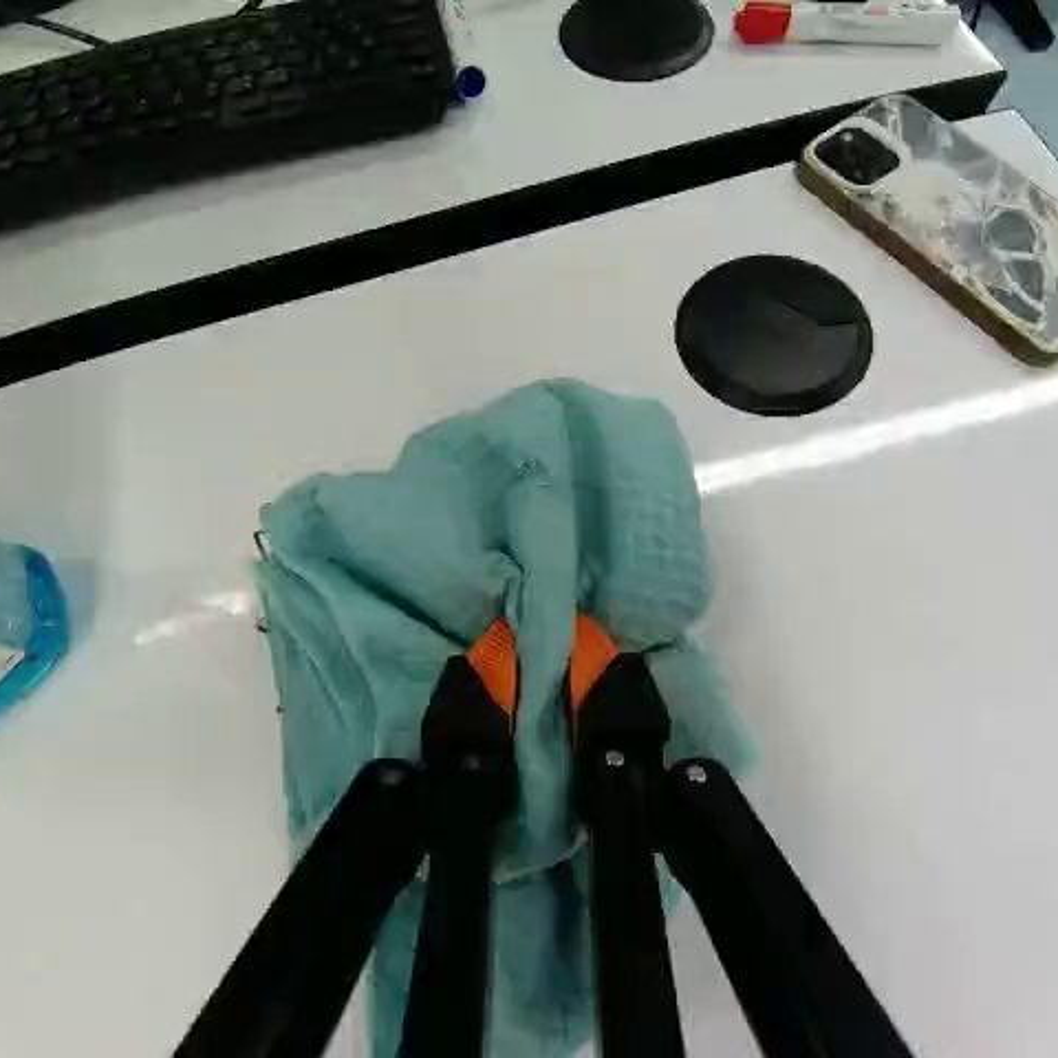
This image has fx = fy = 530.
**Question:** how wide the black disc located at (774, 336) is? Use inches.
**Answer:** approx. 3.6 inches

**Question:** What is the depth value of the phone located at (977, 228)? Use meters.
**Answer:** approx. 0.249 meters

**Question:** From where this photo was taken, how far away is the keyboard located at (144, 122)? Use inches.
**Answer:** approx. 10.6 inches

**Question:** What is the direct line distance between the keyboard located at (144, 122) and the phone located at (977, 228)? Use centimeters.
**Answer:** approx. 42.6 centimeters

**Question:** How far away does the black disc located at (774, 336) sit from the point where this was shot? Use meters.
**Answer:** approx. 0.247 meters

